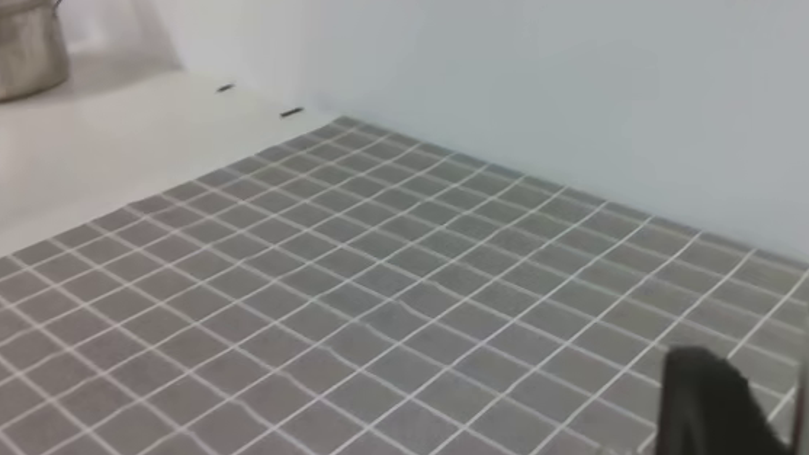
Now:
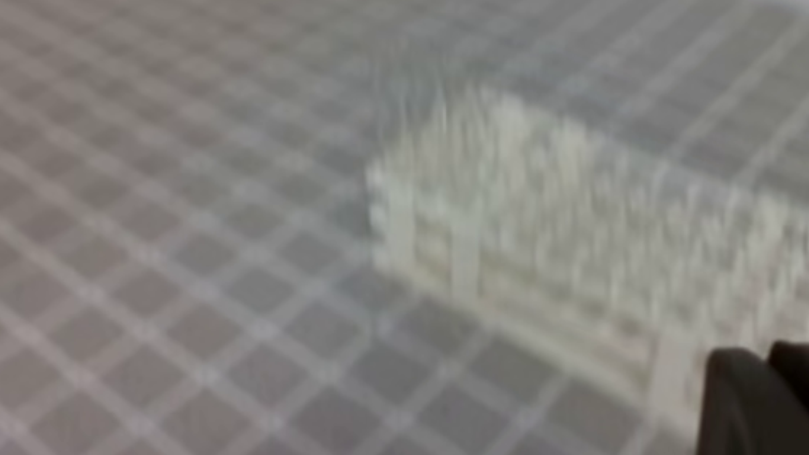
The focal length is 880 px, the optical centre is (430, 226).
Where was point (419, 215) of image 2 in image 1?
out of view
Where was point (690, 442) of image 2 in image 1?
out of view
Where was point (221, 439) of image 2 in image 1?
out of view
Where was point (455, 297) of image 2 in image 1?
out of view
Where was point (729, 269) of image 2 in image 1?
out of view
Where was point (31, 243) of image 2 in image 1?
out of view
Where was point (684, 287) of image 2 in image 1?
out of view
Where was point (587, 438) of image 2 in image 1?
out of view
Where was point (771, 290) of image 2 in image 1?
out of view
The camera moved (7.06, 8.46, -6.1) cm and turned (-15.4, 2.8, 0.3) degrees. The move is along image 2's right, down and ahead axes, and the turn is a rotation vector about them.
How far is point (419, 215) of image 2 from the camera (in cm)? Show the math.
Match in image 1: out of view, so can't triangulate
Depth ≈ 47.0 cm
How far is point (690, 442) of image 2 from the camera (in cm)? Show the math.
Match in image 1: out of view, so can't triangulate
Depth ≈ 40.7 cm
